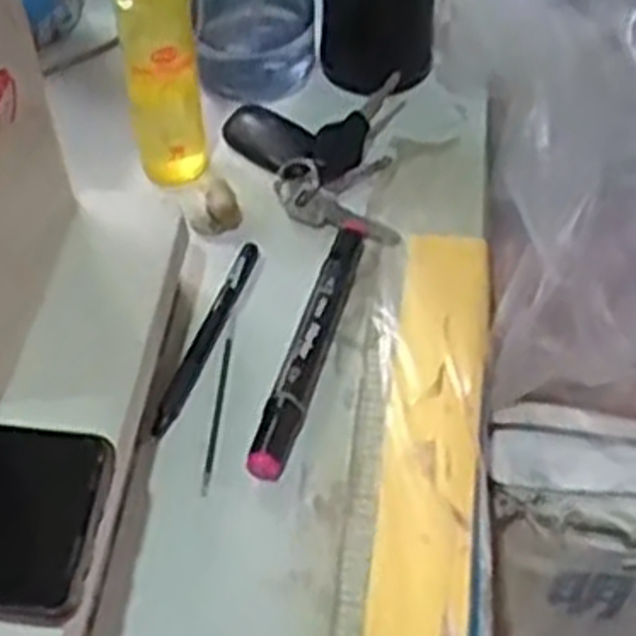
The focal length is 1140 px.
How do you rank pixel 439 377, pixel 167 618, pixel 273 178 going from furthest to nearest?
pixel 273 178, pixel 439 377, pixel 167 618

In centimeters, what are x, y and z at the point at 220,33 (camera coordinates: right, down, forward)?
(-5.6, -16.5, 65.5)

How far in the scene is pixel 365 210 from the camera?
60.5cm

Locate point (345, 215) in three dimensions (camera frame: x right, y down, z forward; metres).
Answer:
(0.014, -0.054, 0.599)

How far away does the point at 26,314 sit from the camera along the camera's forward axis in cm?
48.2

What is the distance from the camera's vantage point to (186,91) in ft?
1.92

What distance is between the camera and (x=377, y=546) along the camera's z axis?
0.49 meters

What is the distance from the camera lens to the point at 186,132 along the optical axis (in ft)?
1.98

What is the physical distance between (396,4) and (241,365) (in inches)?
9.01

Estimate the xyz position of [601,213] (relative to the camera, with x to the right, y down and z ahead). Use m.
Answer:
(0.134, -0.050, 0.566)

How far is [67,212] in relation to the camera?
20.77 inches

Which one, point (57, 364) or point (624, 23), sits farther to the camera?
point (624, 23)

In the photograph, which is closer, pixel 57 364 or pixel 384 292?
pixel 57 364

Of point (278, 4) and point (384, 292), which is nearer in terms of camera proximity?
point (384, 292)

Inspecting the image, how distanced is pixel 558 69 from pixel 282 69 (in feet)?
0.56

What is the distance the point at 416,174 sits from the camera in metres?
0.62

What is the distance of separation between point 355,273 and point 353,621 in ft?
0.60

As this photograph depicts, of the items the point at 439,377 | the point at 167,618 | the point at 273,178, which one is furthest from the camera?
the point at 273,178

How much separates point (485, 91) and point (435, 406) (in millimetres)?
215

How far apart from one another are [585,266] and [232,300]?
0.17 meters

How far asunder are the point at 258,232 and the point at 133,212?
8.3cm

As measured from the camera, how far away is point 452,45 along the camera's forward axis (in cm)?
66.1

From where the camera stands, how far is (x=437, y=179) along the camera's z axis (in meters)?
0.62
